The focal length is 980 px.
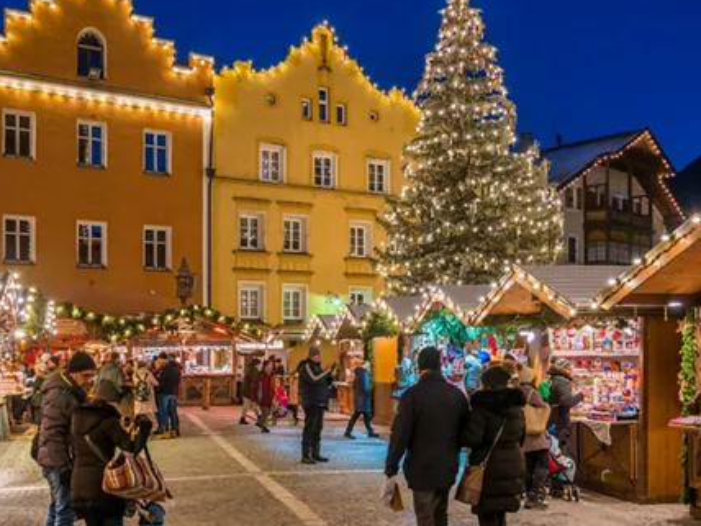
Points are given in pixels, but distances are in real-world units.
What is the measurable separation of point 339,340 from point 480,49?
9311mm

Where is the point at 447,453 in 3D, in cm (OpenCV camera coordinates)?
(73, 142, 728)

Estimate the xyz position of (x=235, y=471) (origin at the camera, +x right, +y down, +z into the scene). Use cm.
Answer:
(-164, 296, 1389)

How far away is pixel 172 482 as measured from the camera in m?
12.7

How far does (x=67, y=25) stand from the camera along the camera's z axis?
3041 centimetres

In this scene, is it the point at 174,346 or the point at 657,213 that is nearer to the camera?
the point at 174,346

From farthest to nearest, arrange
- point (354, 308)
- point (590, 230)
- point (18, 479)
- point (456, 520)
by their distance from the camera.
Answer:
point (590, 230)
point (354, 308)
point (18, 479)
point (456, 520)

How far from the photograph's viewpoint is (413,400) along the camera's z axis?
740 centimetres

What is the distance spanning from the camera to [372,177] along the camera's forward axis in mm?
36421

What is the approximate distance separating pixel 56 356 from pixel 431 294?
10938mm

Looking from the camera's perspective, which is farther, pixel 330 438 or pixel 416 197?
pixel 416 197

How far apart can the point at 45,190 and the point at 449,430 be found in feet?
82.3

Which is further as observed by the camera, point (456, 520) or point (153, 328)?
point (153, 328)

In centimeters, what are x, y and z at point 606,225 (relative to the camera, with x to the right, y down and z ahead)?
(1080, -158, 4123)

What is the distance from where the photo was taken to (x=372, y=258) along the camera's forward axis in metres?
34.6

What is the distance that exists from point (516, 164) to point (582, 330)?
1494 cm

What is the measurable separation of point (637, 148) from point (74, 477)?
38363mm

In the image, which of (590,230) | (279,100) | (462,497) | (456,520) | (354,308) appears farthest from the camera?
(590,230)

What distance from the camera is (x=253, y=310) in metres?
34.0

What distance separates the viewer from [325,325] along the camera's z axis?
1080 inches

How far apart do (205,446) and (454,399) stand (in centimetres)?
1062

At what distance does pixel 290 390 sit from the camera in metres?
29.4

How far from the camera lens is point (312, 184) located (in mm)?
34934
